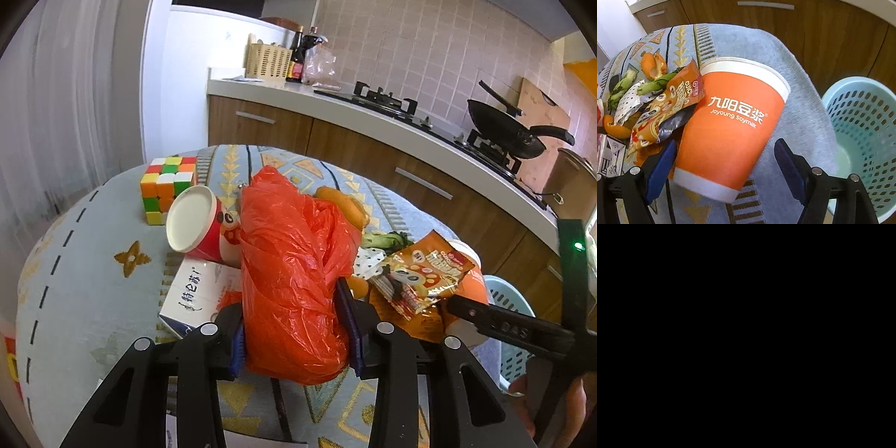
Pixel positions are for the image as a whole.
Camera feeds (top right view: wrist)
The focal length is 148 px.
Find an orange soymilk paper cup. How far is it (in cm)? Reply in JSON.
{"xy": [730, 130], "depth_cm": 10.0}
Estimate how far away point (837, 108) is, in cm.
25.2
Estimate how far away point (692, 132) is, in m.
0.103
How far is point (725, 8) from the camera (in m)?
0.352
